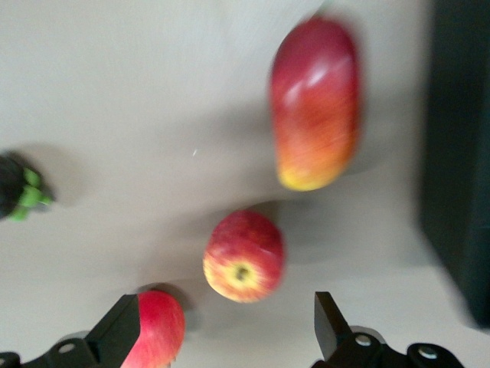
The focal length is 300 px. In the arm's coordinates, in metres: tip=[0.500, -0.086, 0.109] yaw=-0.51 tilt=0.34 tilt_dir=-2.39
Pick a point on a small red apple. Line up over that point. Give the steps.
Small red apple: pixel (243, 254)
Going straight down, the gripper lands at: (243, 231)
Gap right in the picture: about 0.001 m
Gap up in the picture: about -0.012 m
Picture right, in the arm's axes = (cos(yaw), sin(yaw)) = (cos(-0.51), sin(-0.51)) = (0.873, -0.488)
Picture up, in the arm's axes = (-sin(yaw), cos(yaw)) = (0.488, 0.873)
Move = gap right * picture right + gap up * picture up = 0.001 * (0.873, -0.488) + (-0.012) * (0.488, 0.873) = (-0.005, -0.011) m
New position = tip + move = (0.500, -0.086) + (-0.005, -0.011) = (0.495, -0.097) m
Distance to move = sqrt((-0.005)^2 + (-0.011)^2) = 0.012 m
Lined up before moving (within 0.02 m)? 0.012 < 0.02, so yes
